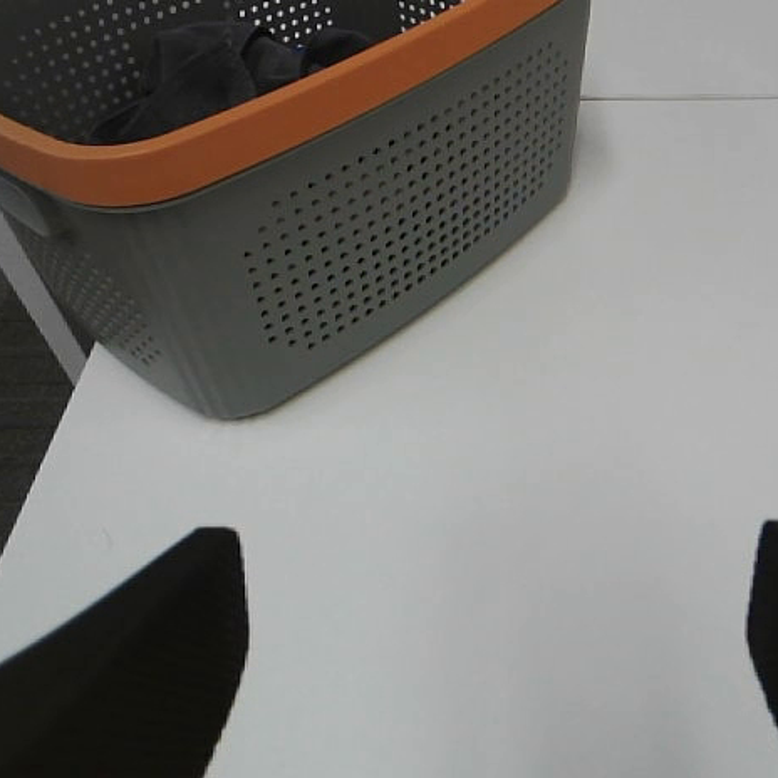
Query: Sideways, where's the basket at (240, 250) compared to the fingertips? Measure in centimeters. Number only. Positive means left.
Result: +11.8
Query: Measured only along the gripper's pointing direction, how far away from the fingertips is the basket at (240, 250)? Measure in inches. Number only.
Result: 11.4
